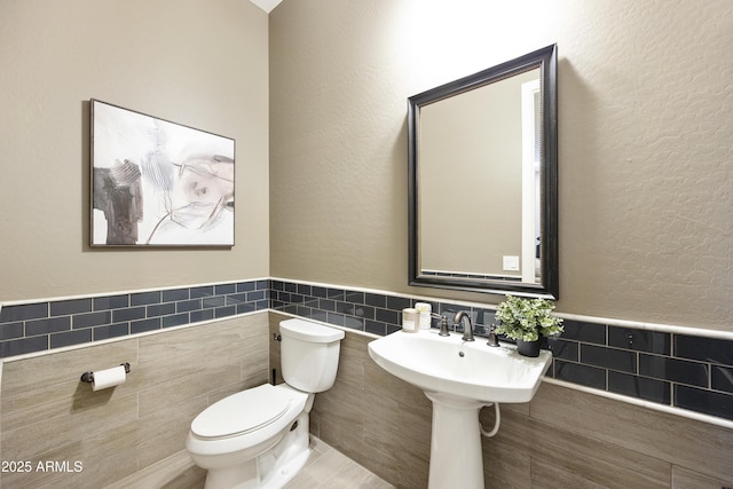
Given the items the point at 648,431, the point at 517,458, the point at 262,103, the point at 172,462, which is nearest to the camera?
the point at 648,431

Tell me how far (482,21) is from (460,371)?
56.3 inches

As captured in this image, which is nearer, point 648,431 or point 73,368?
point 648,431

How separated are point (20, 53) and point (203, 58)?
81cm

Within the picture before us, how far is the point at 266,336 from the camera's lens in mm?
2145

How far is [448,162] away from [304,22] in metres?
1.46

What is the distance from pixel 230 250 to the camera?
6.48 feet

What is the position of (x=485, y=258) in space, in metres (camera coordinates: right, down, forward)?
(0.50, 0.06, 1.25)

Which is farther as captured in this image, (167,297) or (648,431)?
(167,297)

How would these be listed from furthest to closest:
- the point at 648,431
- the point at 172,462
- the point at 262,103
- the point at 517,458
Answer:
the point at 262,103, the point at 172,462, the point at 517,458, the point at 648,431

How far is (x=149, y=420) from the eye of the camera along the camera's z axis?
1596mm

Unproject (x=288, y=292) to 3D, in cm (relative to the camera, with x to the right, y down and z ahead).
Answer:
(-54, 33, 203)

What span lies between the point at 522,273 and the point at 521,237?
14cm

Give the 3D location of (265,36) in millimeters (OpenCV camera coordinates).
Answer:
(-743, -1527, 2160)

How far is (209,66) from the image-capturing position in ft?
6.07

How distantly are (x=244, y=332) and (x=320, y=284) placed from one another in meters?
0.68

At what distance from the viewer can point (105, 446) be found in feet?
4.78

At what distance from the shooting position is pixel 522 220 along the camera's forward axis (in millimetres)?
1146

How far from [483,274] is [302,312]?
1179 millimetres

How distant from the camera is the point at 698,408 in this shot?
85 cm

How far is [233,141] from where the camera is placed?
6.44 ft

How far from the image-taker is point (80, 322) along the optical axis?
55.2 inches

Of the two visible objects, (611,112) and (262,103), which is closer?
(611,112)
